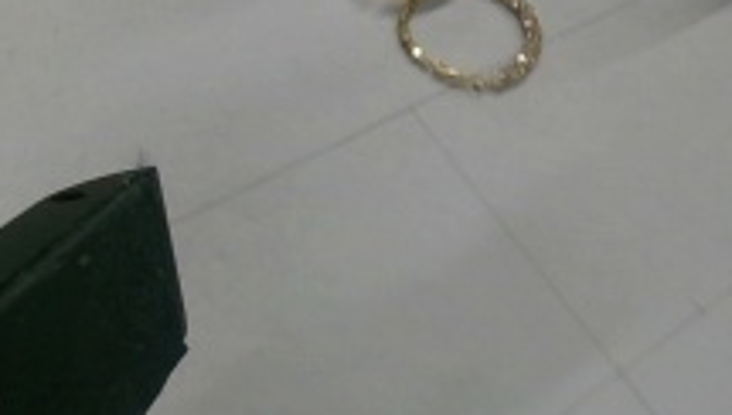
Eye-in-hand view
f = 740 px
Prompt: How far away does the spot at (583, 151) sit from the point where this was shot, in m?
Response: Maybe 0.207 meters.

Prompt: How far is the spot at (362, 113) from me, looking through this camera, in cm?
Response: I'd say 21.1 centimeters.

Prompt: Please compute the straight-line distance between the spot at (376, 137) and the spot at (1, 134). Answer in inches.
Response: Estimated: 3.7 inches.

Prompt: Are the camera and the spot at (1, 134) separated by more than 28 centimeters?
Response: No

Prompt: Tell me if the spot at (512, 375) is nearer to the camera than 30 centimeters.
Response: Yes

